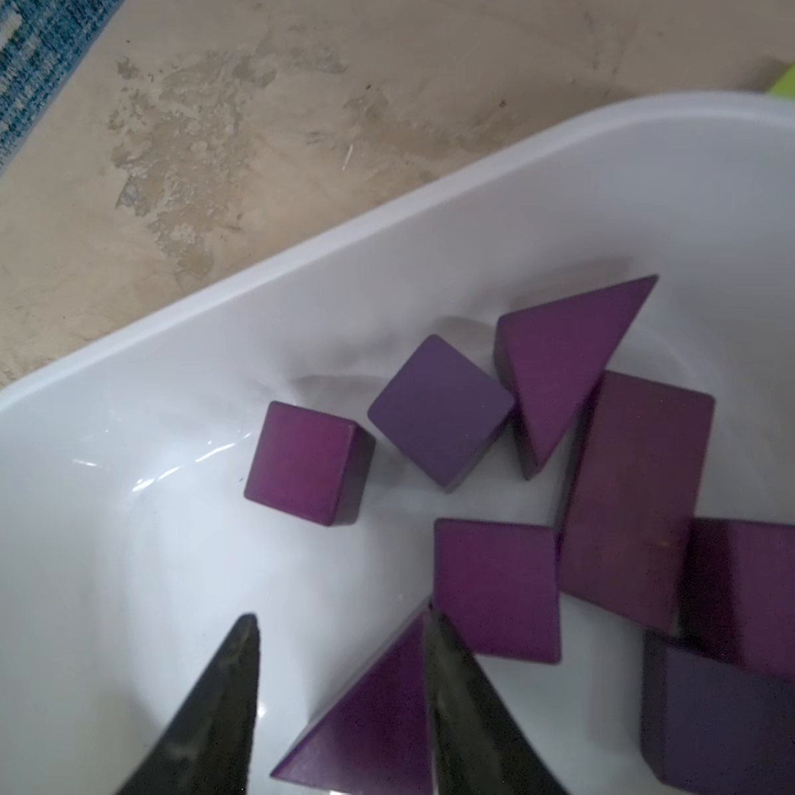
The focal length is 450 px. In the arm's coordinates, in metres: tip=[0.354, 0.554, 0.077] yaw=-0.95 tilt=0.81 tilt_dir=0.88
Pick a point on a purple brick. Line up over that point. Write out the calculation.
Purple brick: at (790, 594)
Spot straight below the gripper: (389, 615)
Offset right in the image: about 0.094 m
Offset up in the image: about 0.010 m
Image right, in the arm's axes = (cos(yaw), sin(yaw)) = (cos(-0.95), sin(-0.95)) = (0.582, -0.813)
Image up, in the arm's axes = (-sin(yaw), cos(yaw)) = (0.813, 0.582)
Move = offset right * image right + offset up * image up = 0.094 * (0.582, -0.813) + 0.010 * (0.813, 0.582) = (0.063, -0.071) m
Target = tip + move = (0.354, 0.554) + (0.063, -0.071) = (0.417, 0.483) m
Distance to move = sqrt(0.063^2 + (-0.071)^2) = 0.095 m
Already lined up (within 0.02 m)? 0.095 >= 0.02, so no
